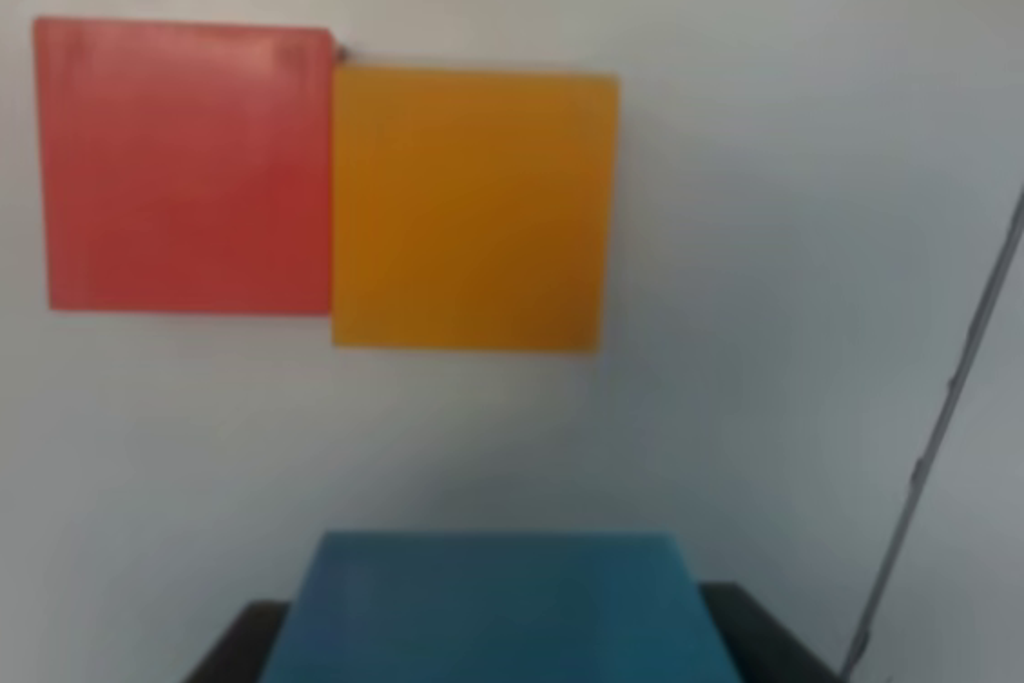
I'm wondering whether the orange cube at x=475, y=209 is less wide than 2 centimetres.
nope
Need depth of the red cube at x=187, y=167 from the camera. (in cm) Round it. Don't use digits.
sixteen centimetres
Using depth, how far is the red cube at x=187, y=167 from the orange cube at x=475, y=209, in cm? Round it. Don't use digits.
four centimetres
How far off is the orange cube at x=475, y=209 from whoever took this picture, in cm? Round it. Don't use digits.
sixteen centimetres
